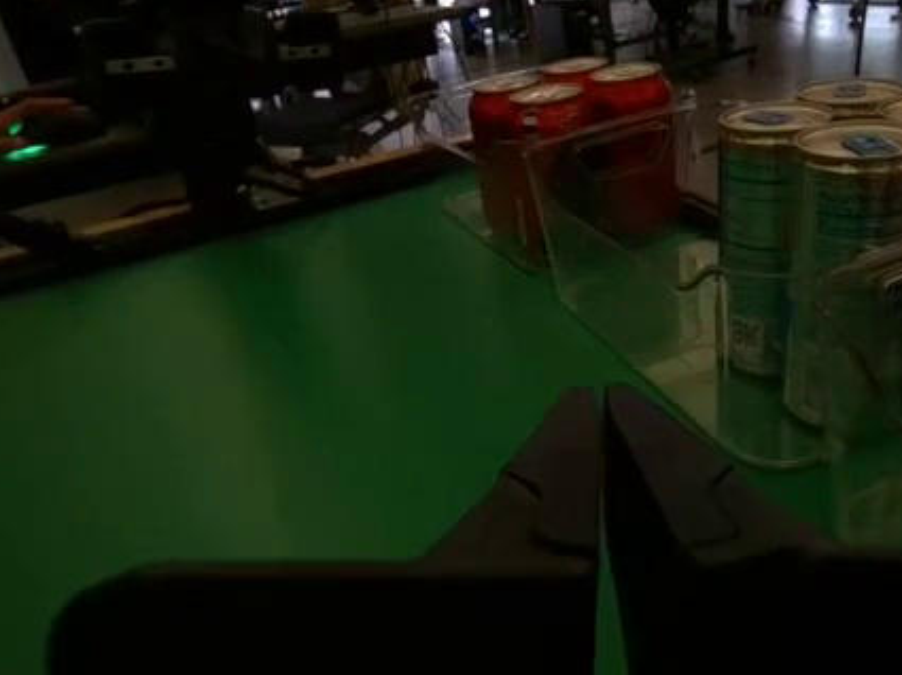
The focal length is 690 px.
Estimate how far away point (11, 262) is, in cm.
69.1
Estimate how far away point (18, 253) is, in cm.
71.2
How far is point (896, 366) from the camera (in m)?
0.30
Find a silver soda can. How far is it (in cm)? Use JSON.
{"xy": [760, 164], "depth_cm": 31.9}
